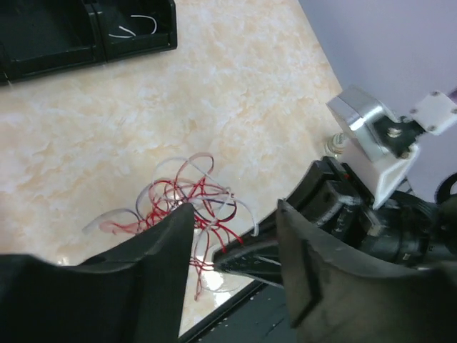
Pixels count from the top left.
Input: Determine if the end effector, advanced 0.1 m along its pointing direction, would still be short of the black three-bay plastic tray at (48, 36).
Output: yes
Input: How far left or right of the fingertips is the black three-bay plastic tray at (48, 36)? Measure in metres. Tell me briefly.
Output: 0.265 m left, approximately.
